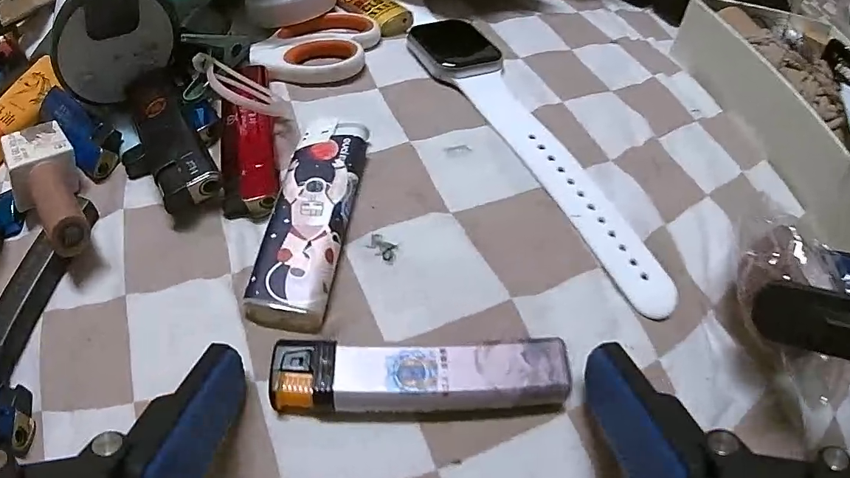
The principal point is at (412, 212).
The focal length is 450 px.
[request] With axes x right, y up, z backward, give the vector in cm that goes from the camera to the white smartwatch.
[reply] (2.0, 8.2, -20.2)
